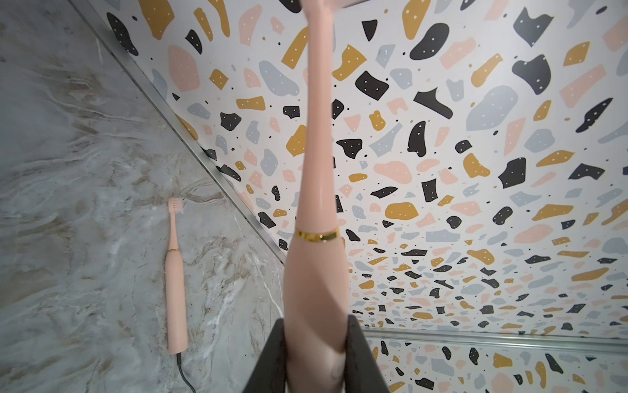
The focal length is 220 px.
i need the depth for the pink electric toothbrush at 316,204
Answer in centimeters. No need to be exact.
7 cm
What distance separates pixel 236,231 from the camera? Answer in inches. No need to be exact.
19 in
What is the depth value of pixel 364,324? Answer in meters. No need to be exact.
0.92 m
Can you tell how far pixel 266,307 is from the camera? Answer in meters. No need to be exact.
0.52 m
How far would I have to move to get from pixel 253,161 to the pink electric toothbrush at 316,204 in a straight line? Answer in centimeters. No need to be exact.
41 cm
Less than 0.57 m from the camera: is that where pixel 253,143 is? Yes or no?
Yes
